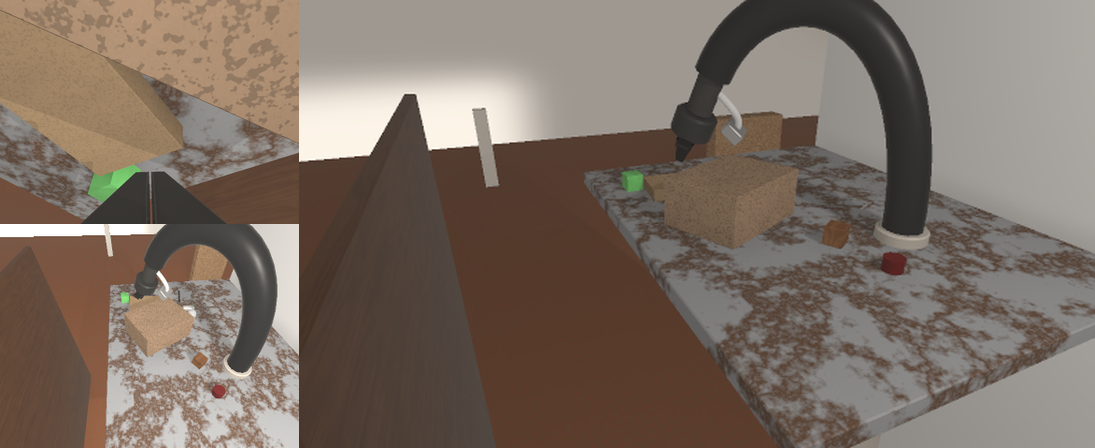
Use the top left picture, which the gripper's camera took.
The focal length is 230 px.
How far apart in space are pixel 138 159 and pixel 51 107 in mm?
82

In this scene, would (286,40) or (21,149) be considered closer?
(286,40)

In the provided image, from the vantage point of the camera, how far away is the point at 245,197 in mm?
550

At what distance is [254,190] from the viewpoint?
546 millimetres

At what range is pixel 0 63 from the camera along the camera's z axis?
5.77 inches

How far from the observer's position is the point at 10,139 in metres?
0.243

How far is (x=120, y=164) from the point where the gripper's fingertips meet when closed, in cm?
10.4

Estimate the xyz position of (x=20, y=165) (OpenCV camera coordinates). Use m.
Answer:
(-0.154, 0.064, 0.277)

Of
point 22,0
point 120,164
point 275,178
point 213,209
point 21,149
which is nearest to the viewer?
point 22,0

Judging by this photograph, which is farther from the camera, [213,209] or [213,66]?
[213,209]

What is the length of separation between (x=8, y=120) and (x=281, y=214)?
0.523m

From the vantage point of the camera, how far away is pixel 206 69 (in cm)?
6.1

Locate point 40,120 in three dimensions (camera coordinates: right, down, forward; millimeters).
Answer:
(-84, 7, 179)

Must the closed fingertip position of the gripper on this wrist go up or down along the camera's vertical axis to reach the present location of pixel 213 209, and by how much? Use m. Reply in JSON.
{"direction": "down", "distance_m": 0.212}

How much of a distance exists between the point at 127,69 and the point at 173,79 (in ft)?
0.319

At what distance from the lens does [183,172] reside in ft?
0.830

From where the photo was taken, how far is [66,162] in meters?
0.262

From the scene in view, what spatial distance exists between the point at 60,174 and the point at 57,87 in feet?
0.532

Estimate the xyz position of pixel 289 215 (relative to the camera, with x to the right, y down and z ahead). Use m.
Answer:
(0.283, 0.209, 0.468)

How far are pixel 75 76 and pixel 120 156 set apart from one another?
0.277ft

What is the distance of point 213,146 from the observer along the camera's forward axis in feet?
0.720

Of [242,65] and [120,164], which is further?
[120,164]

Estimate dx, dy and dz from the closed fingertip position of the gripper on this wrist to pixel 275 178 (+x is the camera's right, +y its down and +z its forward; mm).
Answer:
(290, 119, 423)

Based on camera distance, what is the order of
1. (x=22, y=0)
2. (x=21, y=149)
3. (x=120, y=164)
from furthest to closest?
(x=21, y=149)
(x=120, y=164)
(x=22, y=0)

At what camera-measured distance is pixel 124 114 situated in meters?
0.166

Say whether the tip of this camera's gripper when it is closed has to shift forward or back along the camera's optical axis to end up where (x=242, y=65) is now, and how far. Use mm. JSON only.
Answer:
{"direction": "back", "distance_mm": 50}

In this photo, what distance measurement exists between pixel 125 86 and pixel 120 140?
55mm
